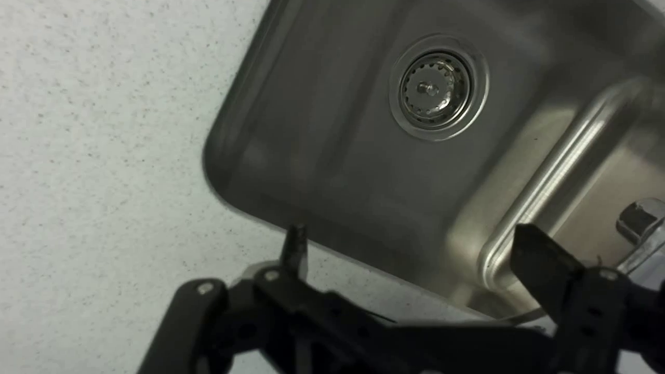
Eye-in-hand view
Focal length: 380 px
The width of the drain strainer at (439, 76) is 11.7 centimetres.
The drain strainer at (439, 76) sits 43.4 centimetres from the camera.
